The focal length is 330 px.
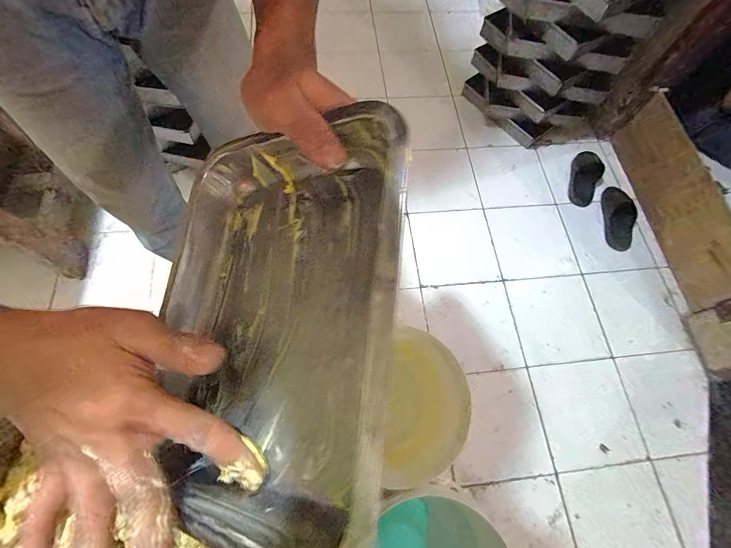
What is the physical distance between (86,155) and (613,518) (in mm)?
1428

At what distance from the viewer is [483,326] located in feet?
3.63

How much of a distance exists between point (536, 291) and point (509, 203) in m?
0.38

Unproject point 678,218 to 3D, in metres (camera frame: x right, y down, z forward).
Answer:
(1.106, -0.194, 1.162)

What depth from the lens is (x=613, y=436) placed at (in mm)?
963

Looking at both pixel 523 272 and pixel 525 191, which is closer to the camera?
pixel 523 272

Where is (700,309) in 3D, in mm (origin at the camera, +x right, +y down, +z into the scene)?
(1053, 111, 1033)

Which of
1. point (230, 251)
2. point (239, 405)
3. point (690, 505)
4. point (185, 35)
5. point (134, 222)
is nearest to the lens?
point (239, 405)

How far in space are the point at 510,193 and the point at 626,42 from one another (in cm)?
63.5

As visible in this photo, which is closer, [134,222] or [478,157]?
[134,222]

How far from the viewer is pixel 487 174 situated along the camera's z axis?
1385 millimetres

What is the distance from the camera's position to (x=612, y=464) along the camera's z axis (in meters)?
0.94

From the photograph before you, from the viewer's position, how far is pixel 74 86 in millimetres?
456

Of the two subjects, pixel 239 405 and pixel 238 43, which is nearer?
pixel 239 405

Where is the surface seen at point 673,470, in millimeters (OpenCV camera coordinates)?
(862, 551, 920)

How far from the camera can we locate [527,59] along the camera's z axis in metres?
1.21

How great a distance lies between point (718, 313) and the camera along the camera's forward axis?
974 mm

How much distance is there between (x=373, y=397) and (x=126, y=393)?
151mm

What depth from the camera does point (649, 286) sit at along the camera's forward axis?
1.12 m

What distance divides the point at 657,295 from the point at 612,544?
0.76m

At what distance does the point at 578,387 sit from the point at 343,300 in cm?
110.9

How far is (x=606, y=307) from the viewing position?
1123mm

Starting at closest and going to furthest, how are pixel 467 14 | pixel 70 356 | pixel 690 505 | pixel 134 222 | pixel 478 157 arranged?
pixel 70 356 → pixel 134 222 → pixel 690 505 → pixel 478 157 → pixel 467 14
